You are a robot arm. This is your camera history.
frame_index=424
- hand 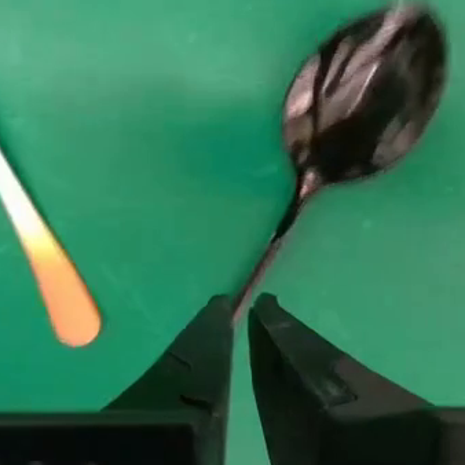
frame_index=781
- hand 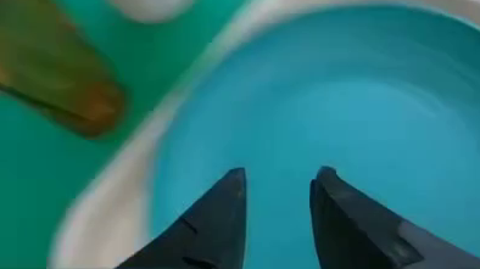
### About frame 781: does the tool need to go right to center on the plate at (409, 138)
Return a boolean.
true

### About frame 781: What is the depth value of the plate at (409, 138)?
It's 27.8 centimeters away.

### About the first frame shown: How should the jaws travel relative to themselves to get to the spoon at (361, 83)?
Head 3.6 centimeters right, 5.5 centimeters up and 4.7 centimeters forward.

